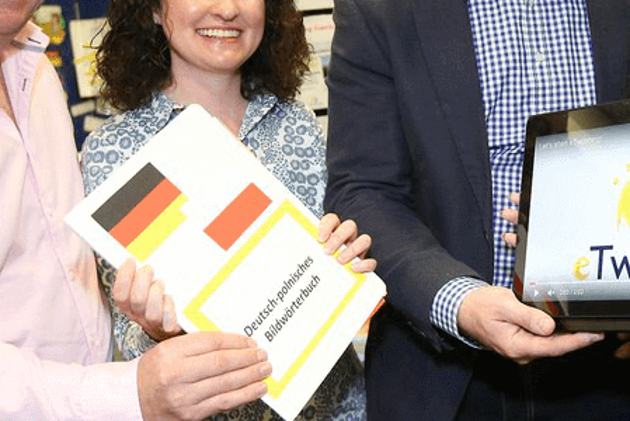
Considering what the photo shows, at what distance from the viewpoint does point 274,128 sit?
2.17m

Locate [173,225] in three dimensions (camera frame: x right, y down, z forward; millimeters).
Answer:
(-217, 21, 1546)

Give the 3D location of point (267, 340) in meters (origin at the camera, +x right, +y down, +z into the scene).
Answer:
(-0.07, 0.20, 1.56)

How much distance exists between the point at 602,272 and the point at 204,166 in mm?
656

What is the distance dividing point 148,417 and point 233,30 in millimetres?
939

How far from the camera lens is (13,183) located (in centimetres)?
174

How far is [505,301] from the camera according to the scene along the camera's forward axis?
149 centimetres

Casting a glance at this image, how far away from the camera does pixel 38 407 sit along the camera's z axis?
1.52 metres

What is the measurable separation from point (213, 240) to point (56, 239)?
38 cm

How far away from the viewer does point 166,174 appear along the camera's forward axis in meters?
1.55

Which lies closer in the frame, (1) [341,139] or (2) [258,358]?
(2) [258,358]

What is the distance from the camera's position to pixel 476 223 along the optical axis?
1.74m

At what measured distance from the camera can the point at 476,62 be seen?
69.7 inches

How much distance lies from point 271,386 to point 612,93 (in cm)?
81

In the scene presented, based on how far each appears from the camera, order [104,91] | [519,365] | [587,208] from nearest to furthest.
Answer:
[587,208] < [519,365] < [104,91]

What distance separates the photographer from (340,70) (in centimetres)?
189

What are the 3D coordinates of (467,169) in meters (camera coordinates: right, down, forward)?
(0.28, -0.08, 1.74)

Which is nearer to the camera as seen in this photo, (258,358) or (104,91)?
(258,358)

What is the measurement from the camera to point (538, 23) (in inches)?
70.8

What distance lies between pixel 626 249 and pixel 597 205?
0.29 feet

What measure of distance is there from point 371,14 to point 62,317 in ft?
2.59

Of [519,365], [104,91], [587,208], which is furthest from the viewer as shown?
[104,91]

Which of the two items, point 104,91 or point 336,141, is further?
point 104,91
